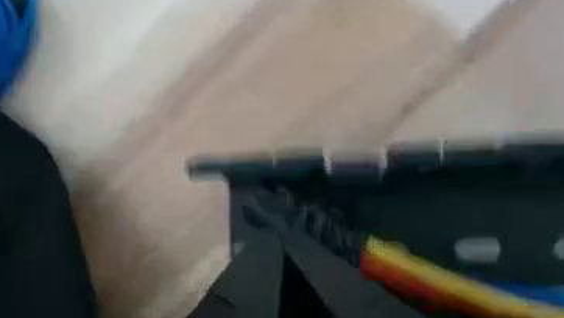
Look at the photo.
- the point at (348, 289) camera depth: 0.077 m.
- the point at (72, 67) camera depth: 0.191 m.
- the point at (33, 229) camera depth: 0.167 m.
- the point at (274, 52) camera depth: 0.178 m.
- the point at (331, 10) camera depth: 0.177 m.
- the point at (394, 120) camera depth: 0.168 m.
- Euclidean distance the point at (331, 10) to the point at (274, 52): 0.024 m.
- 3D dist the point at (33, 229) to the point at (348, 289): 0.131 m.
